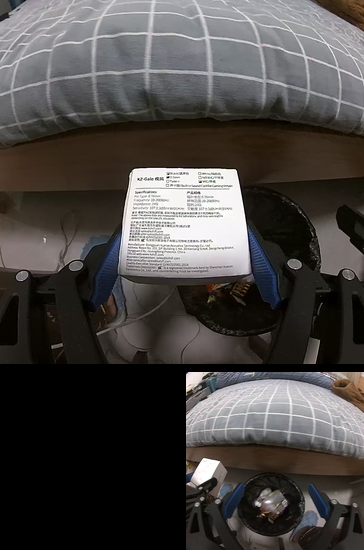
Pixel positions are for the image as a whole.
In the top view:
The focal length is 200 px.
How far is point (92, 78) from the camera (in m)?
0.136
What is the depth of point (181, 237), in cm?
10.0
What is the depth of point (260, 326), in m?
0.258
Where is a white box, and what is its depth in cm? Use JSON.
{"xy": [184, 227], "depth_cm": 10.3}
